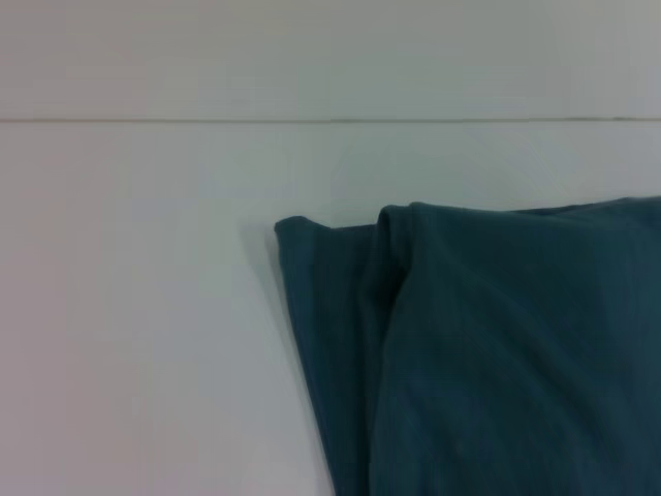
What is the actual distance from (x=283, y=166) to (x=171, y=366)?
110 millimetres

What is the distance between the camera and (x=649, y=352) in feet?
0.837

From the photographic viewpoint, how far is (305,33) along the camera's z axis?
35.2 centimetres

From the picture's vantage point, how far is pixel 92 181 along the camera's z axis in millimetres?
260

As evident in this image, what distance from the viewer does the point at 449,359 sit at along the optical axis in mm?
229

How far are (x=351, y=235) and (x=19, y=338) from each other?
13.2 centimetres

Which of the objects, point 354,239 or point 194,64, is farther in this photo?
point 194,64

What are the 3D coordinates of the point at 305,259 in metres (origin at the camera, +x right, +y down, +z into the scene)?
(-0.007, 0.003, 0.256)

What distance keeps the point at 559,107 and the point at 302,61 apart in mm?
150

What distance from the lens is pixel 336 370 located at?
0.227 m

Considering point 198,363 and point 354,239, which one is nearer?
point 198,363

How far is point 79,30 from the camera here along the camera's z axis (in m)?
0.312

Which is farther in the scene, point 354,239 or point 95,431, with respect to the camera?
point 354,239

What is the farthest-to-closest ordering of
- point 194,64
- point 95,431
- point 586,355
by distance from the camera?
point 194,64 → point 586,355 → point 95,431

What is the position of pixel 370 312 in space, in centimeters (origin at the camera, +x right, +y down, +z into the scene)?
(1.8, 2.3, 24.3)

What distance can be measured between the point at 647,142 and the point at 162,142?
268 mm

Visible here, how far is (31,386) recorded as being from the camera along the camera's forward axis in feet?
0.672

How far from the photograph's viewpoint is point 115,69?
11.88 inches

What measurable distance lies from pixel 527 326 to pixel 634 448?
5.6 centimetres

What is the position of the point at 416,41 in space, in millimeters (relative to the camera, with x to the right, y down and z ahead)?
(55, -123, 371)

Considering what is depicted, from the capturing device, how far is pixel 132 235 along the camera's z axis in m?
0.249

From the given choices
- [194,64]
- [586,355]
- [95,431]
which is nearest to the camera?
[95,431]

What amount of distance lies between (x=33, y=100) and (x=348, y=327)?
0.171m
